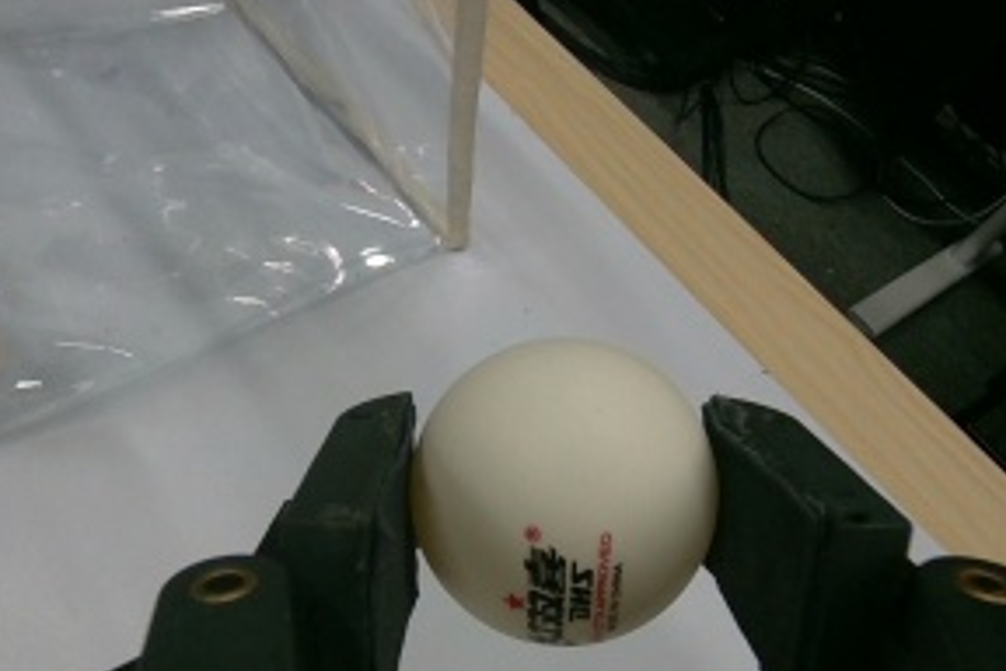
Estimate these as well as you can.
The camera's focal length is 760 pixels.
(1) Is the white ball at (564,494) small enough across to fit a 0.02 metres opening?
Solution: No
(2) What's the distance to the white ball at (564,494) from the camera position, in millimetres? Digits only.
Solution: 80
